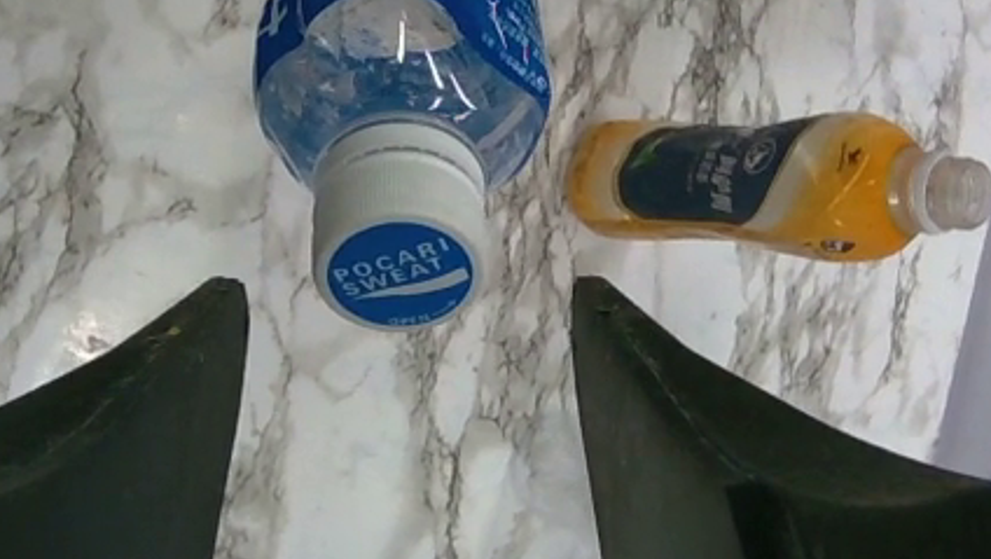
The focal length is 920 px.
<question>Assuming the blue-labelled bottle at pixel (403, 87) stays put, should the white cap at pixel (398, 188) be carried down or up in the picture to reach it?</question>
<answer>up</answer>
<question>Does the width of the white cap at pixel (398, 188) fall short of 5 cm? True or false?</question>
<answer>True</answer>
